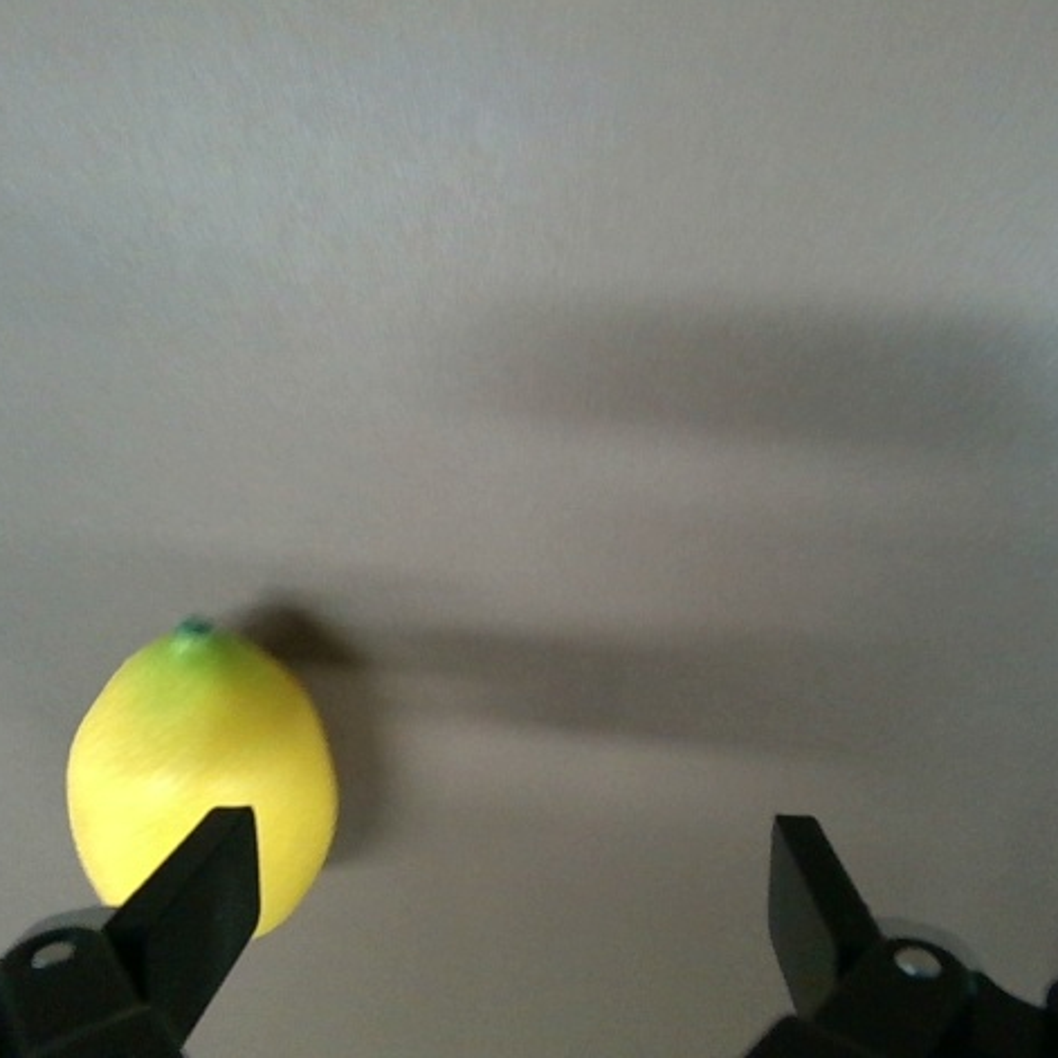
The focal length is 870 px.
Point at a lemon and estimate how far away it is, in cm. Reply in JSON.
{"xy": [201, 722], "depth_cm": 21.4}
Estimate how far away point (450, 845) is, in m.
0.27
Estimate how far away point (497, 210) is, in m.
0.22
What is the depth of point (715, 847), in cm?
26.9
